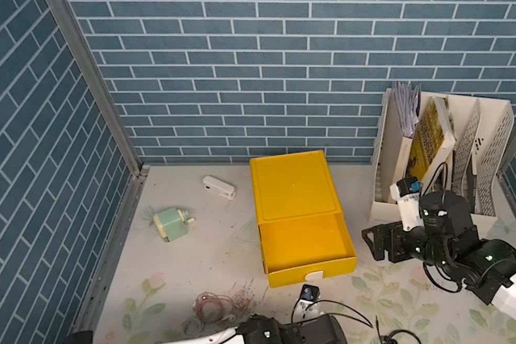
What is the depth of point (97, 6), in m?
0.89
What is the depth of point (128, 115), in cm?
112.5
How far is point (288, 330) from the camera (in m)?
0.58
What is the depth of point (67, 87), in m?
0.93
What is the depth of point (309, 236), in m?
0.87
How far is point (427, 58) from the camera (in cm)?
98.9
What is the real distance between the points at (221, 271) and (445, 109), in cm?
72.1
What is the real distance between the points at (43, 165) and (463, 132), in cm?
106.5
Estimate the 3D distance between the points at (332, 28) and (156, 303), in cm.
79.3
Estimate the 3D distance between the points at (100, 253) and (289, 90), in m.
0.69
